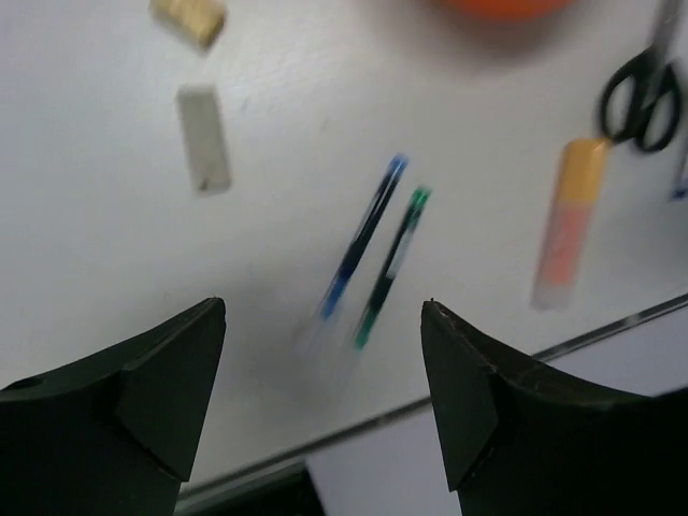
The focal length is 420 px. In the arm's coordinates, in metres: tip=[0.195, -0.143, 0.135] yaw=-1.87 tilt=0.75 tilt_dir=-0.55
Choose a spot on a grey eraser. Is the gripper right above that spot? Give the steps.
Grey eraser: pixel (205, 141)
Where the gripper would land: (285, 256)
Error right in the image ≈ -0.046 m
Error up in the image ≈ 0.070 m
Image right, in the arm's axes = (cos(yaw), sin(yaw)) = (cos(-1.87), sin(-1.87)) = (-0.295, -0.956)
Image up, in the arm's axes = (-sin(yaw), cos(yaw)) = (0.956, -0.295)
Move = error right × image right + error up × image up = -0.046 × (-0.295, -0.956) + 0.070 × (0.956, -0.295) = (0.080, 0.023) m
New position = tip + move = (0.195, -0.143) + (0.080, 0.023) = (0.275, -0.120) m
Distance to move = √(0.080² + 0.023²) = 0.083 m
Lined up (within 0.02 m)? 0.083 ≥ 0.02, so no
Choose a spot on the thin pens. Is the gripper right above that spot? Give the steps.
Thin pens: pixel (392, 267)
Where the gripper would land: (285, 256)
Error right in the image ≈ 0.070 m
Error up in the image ≈ -0.009 m
Image right, in the arm's axes = (cos(yaw), sin(yaw)) = (cos(-1.87), sin(-1.87)) = (-0.295, -0.956)
Image up, in the arm's axes = (-sin(yaw), cos(yaw)) = (0.956, -0.295)
Move = error right × image right + error up × image up = 0.070 × (-0.295, -0.956) + (-0.009) × (0.956, -0.295) = (-0.029, -0.064) m
New position = tip + move = (0.195, -0.143) + (-0.029, -0.064) = (0.166, -0.207) m
Distance to move = √((-0.029)² + (-0.064)²) = 0.070 m
Lined up (within 0.02 m)? 0.070 ≥ 0.02, so no
